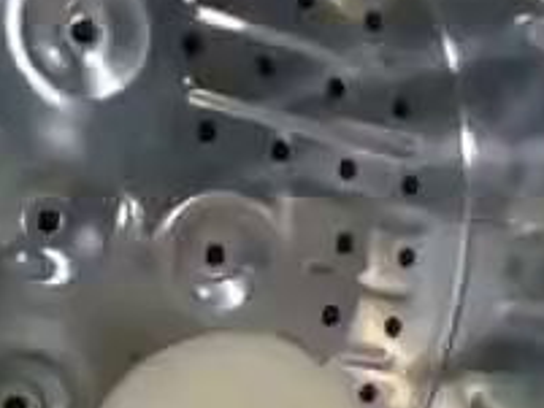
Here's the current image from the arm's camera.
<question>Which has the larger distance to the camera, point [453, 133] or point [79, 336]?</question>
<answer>point [453, 133]</answer>
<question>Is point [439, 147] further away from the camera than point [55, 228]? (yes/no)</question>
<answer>yes</answer>
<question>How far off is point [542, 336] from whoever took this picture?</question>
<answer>about 9.9 inches</answer>
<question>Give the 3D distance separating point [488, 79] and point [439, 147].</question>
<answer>about 0.9 inches</answer>
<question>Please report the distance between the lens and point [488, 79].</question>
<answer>about 10.2 inches</answer>
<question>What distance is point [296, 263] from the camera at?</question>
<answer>about 9.7 inches</answer>
